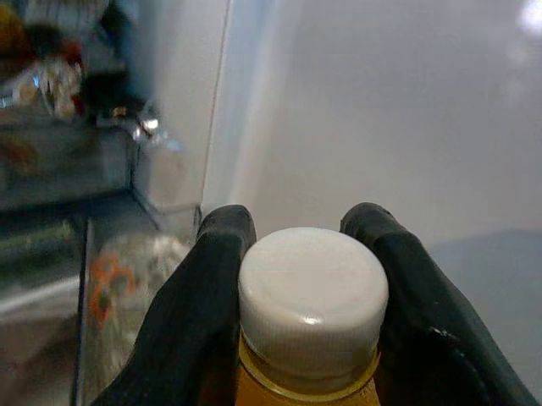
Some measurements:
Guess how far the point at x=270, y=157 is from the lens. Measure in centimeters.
24.8 cm
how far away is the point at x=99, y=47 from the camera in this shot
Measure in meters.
0.354 m
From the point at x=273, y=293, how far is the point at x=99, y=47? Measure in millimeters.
383 mm
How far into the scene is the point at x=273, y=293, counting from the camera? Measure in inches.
2.4 in
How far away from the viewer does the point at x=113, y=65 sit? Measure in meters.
0.366 m
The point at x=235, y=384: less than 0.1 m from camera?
yes
